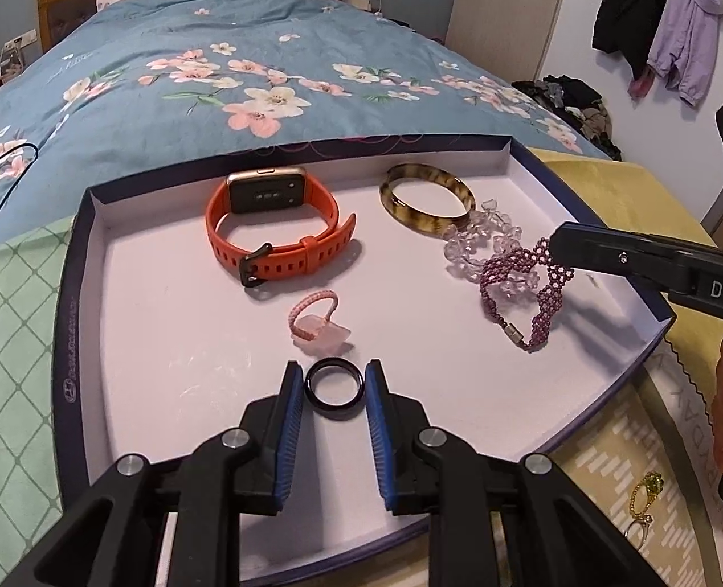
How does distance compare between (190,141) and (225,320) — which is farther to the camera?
(190,141)

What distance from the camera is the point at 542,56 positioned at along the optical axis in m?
1.416

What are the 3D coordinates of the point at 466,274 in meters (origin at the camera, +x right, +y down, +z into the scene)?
(0.057, -0.010, 0.182)

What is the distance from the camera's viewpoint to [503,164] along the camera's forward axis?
0.836 ft

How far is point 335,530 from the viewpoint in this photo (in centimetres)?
10.0

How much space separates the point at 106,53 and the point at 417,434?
960 millimetres

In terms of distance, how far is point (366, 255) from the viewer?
178 mm

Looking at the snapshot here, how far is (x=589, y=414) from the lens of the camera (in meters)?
0.107

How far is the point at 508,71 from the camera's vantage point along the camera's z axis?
167.7 cm

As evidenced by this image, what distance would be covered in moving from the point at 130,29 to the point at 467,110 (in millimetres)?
1150

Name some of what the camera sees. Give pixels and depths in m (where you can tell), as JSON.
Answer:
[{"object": "shallow white tray", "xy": [68, 314], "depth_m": 0.100}, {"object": "pink ring", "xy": [313, 323]}, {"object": "tortoiseshell bangle", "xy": [442, 226]}, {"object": "purple beaded bracelet", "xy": [551, 291]}, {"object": "floral bedspread", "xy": [216, 58], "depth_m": 0.526}, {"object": "green stone", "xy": [645, 491]}]

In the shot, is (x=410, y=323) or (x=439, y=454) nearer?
(x=439, y=454)

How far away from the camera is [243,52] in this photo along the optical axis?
602mm

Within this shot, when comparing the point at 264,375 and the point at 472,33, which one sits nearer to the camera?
the point at 264,375

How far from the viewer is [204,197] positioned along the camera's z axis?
17.4 centimetres

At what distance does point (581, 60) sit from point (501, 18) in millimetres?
642

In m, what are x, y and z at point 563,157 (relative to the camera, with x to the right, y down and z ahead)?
(0.211, -0.136, 0.298)

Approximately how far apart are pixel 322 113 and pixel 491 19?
6.850 ft
